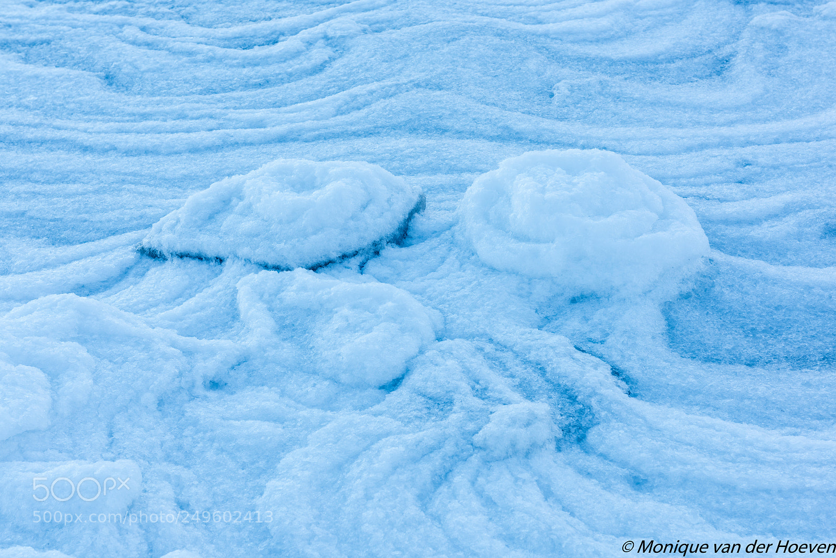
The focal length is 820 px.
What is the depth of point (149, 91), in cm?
199.0
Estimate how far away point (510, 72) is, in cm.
199.8
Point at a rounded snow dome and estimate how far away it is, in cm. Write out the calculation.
Location: (290, 214)
Endpoints: (142, 241), (418, 199)
Apparent span = √((418 - 142)² + (241 - 199)²) = 279 px
True span ≈ 48.0 cm
Depth = focal length · true span / apparent span = 820 · 48.0 / 279 = 141.1 cm
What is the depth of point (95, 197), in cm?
166.3
